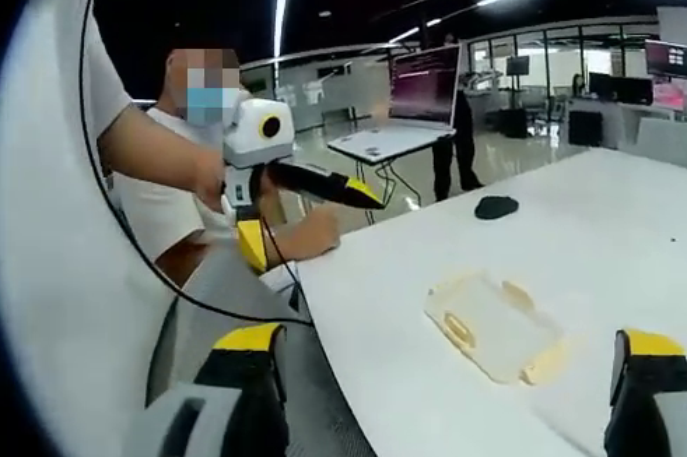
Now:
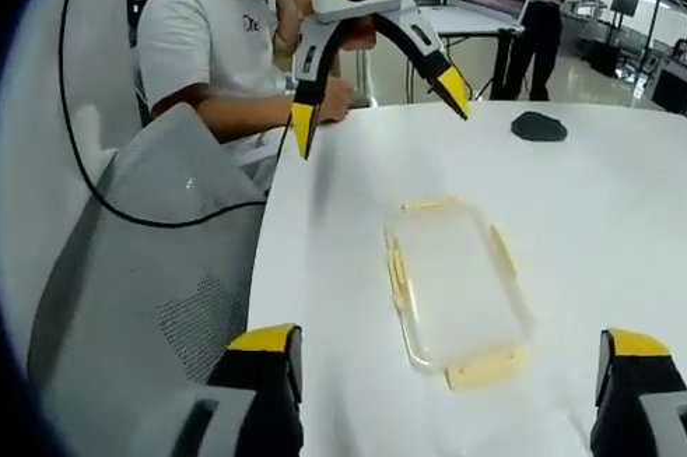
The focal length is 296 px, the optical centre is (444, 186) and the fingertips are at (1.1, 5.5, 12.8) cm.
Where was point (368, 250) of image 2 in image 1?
[420, 330]
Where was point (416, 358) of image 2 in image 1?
[497, 378]
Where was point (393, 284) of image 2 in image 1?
[456, 340]
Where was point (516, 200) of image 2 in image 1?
[508, 261]
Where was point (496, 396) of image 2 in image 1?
[562, 375]
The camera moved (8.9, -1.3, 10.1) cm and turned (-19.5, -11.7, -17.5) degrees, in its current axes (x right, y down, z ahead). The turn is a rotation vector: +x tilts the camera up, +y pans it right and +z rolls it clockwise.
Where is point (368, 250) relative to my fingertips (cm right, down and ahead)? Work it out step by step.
Match in image 1: (420, 330)
Lens distortion: small
Without the rotation = (420, 330) rotated by (19.5, 11.7, 17.5) degrees = (456, 217)
Parallax in x = 456 - 368 = 88 px
Pixels from centre = 456 - 444 = 12 px
Depth = (focal length × move right - pixels from centre × move ahead) / parallax = (296 × 8.9 - 12 × 10.1) / 88 = (2634.4 - 121.2) / 88 = 2513.2 / 88 = 28.6 cm
Right of the camera ≈ -7.6 cm
Down from the camera ≈ 6.4 cm
From the fingertips = (right, down, depth) - fingertips = (-7.6, 6.4, 28.6) - (1.1, 5.5, 12.8) = (-8.7, 0.9, 15.8) cm
Would closing now pinch that exact spot? no
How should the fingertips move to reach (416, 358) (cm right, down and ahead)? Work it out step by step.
Match in image 1: (497, 378)
Lens distortion: large, but it mostly cancels out here
Without the rotation = (497, 378) rotated by (19.5, 11.7, 17.5) degrees = (509, 277)
Parallax in x = 509 - 416 = 93 px
Pixels from centre = 509 - 444 = 65 px
Depth = (focal length × move right - pixels from centre × move ahead) / parallax = (296 × 8.9 - 65 × 10.1) / 93 = (2634.4 - 656.5) / 93 = 1977.9 / 93 = 21.3 cm
Right of the camera ≈ -2.3 cm
Down from the camera ≈ 14.2 cm
From the fingertips = (right, down, depth) - fingertips = (-2.3, 14.2, 21.3) - (1.1, 5.5, 12.8) = (-3.4, 8.7, 8.5) cm
Would closing now pinch that exact spot? no
